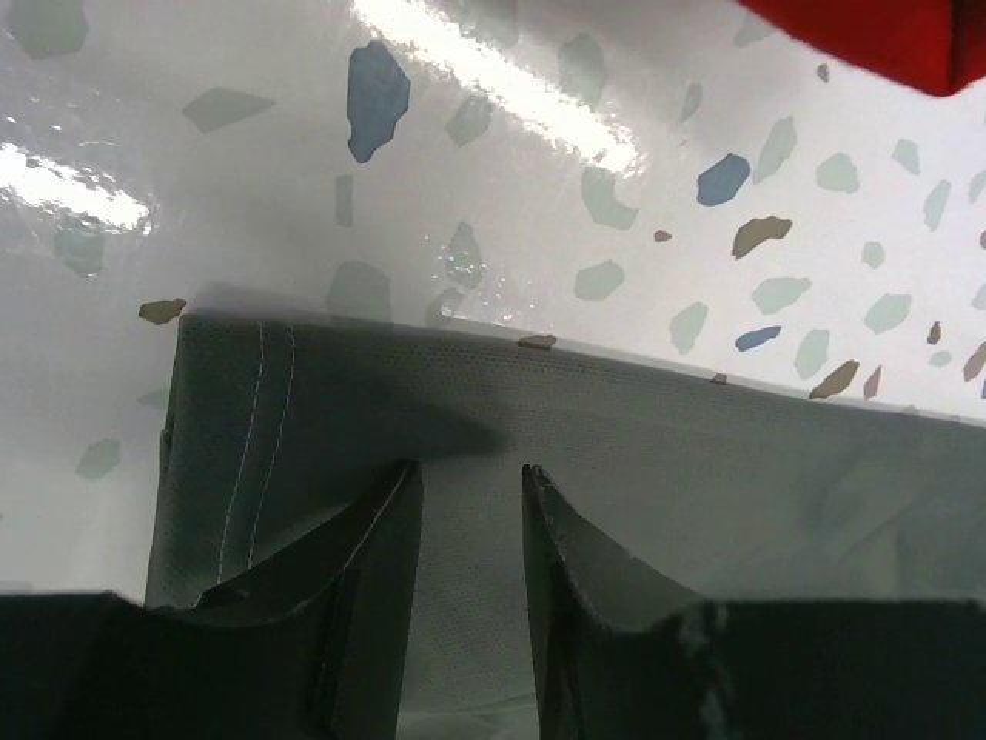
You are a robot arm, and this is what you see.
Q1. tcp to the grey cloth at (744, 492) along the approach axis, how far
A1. 30 millimetres

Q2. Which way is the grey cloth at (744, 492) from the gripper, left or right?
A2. Right

